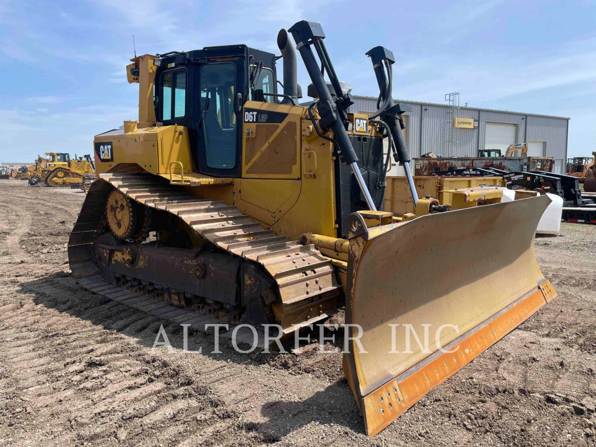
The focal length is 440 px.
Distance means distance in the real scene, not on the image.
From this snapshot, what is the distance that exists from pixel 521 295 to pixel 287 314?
281 centimetres

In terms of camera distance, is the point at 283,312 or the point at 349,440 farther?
the point at 283,312

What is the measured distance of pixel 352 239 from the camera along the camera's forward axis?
2.99 metres

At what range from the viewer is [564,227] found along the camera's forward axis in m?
12.3

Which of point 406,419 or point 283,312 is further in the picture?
point 283,312

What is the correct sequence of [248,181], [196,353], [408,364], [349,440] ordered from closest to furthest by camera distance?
[349,440], [408,364], [196,353], [248,181]

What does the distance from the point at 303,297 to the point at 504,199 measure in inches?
165

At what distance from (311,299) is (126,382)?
67.0 inches

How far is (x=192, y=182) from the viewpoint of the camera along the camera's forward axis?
16.5 feet

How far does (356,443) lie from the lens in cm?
274

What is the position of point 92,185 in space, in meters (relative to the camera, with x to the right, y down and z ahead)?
(-2.90, -0.54, 6.20)

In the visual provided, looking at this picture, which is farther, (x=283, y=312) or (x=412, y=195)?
(x=412, y=195)

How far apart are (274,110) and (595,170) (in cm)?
1894

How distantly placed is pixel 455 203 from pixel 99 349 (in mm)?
4227

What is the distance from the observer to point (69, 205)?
786 inches

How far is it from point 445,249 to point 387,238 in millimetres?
1115

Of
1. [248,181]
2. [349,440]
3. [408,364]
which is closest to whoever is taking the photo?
[349,440]

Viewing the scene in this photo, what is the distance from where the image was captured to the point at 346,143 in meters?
4.52

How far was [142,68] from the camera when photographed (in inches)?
240

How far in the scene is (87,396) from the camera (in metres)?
3.38

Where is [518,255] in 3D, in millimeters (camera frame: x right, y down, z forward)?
(2626, 377, 5215)

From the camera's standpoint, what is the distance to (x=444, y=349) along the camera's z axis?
11.8 ft

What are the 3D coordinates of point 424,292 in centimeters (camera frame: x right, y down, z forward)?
(110, 60, 381)
